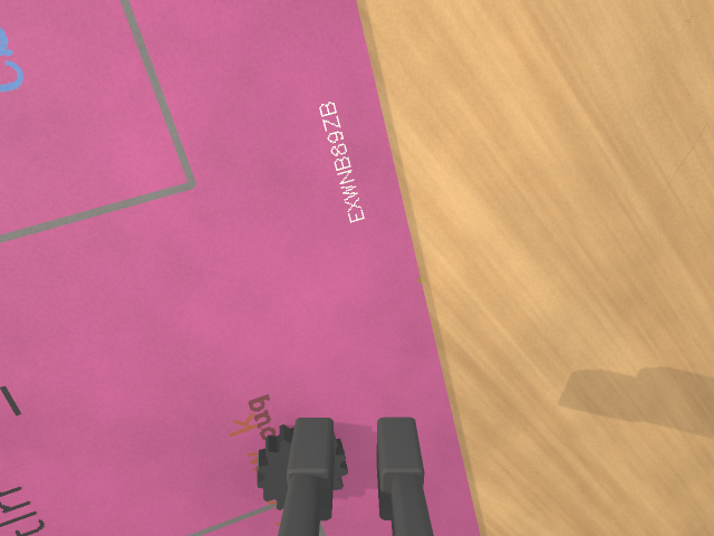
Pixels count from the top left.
**Question:** From fingertips to the spot at <421, 256>, what's the distance?
**Answer:** About 6.3 cm.

**Question:** With respect to the gripper, is the spot at <405, 267> located on the left or on the right?
**Answer:** Right.

**Question:** Relative to the gripper, where exactly is the spot at <422, 200>: left/right, above/below, ahead/behind?
**Answer:** Right: 2.1 cm, up: 3.9 cm, forward: 5.8 cm.

**Question:** How far must I push the gripper forward so the fingertips line up with the spot at <405, 267>?
**Answer:** About 5.3 cm.

**Question:** State the up/down offset of the spot at <405, 267> from the gripper's pointing line in the tool frame.
**Answer:** Up: 1.9 cm.

